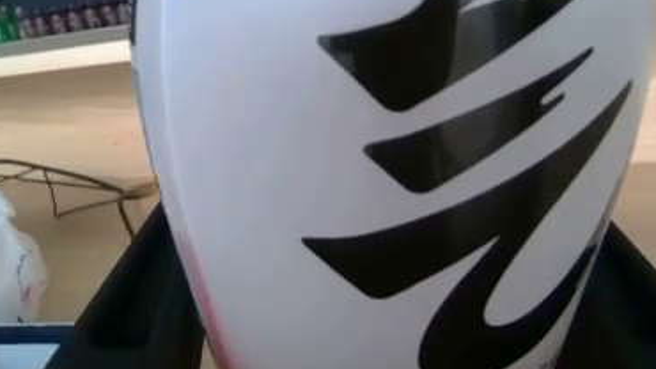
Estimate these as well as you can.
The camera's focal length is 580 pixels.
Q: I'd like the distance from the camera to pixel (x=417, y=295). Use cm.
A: 6.9
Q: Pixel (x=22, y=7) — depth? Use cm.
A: 231.5
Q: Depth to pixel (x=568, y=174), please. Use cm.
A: 6.8
